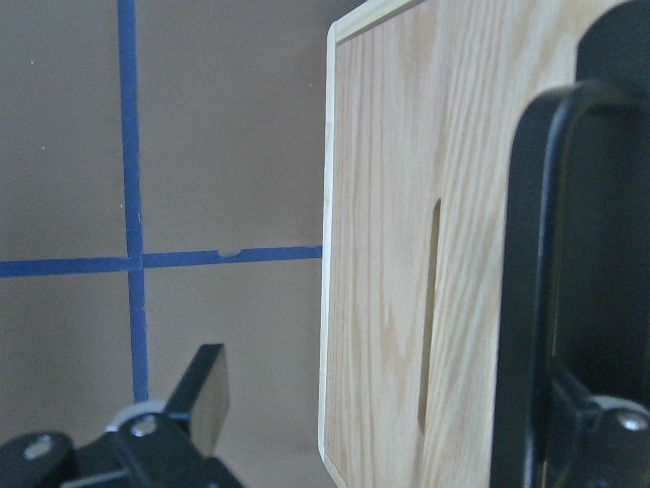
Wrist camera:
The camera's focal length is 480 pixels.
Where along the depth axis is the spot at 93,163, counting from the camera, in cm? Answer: 29.3 cm
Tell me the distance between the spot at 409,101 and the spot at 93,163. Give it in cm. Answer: 19.5 cm
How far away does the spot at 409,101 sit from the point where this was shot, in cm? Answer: 23.9 cm
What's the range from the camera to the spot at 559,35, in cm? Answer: 15.4 cm
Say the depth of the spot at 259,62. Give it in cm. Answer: 31.9 cm
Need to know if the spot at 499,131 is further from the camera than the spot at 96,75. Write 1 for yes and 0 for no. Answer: 0
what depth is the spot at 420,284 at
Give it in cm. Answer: 23.5 cm
